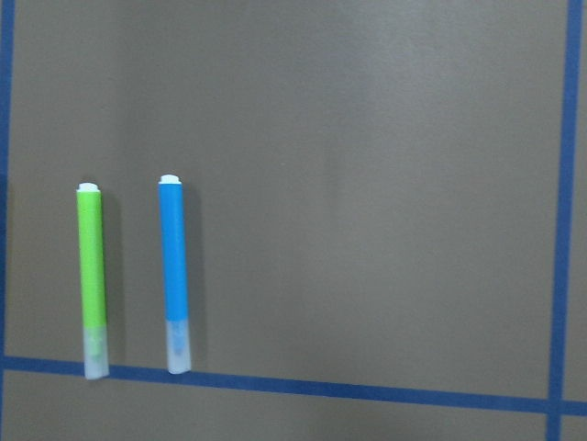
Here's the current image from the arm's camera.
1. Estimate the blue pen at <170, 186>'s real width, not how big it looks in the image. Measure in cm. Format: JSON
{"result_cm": 1.5}
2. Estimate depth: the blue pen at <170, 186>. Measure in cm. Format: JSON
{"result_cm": 28.6}
